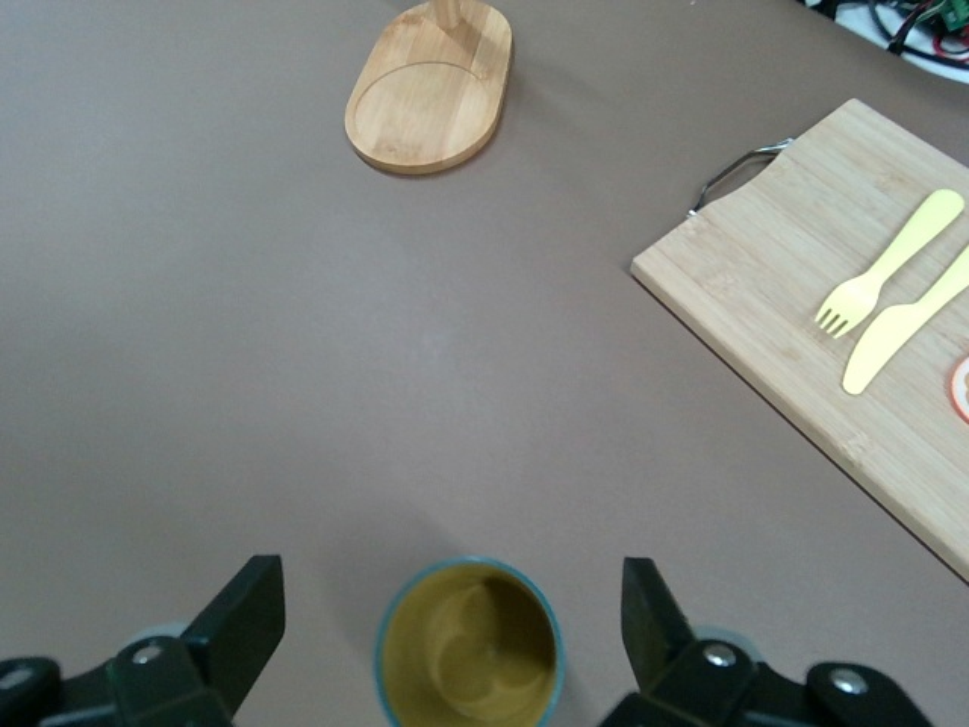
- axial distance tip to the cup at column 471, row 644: 16 centimeters
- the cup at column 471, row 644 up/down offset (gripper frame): 11 centimeters down
